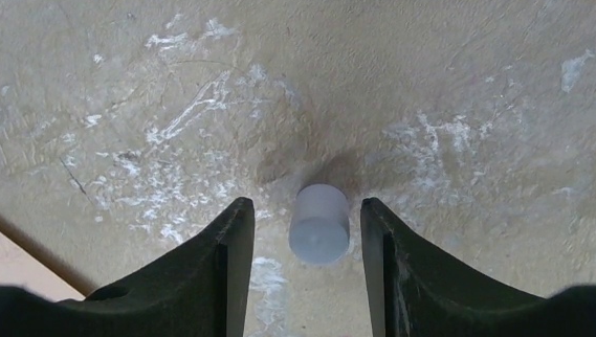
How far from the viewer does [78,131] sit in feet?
0.521

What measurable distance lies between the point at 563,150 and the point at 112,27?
15.1 cm

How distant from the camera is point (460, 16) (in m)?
0.132

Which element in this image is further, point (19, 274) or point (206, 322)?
point (19, 274)

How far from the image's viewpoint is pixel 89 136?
0.523 feet

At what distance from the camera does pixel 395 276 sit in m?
0.096

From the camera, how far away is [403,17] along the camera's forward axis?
133 mm

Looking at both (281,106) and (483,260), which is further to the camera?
(483,260)

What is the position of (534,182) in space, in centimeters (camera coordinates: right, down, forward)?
(8.2, 0.5, 15.4)

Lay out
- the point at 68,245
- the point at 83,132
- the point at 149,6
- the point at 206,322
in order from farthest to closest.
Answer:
the point at 68,245, the point at 83,132, the point at 149,6, the point at 206,322

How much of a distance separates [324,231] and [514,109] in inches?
2.86

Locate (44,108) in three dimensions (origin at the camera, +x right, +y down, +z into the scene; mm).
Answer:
(-86, -21, 156)

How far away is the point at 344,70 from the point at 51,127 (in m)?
0.102

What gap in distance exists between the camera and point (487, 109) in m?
0.144

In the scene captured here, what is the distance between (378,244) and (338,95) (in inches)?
2.06

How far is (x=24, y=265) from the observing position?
0.185 metres

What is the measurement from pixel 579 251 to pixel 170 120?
155 mm

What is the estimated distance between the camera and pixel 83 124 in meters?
0.157

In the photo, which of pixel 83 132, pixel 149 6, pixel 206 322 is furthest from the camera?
pixel 83 132

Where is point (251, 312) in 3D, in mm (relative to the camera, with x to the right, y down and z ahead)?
(-19, 60, 190)

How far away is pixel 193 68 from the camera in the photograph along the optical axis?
0.146 metres

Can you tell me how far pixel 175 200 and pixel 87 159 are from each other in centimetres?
3.4

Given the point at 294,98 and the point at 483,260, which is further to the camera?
the point at 483,260
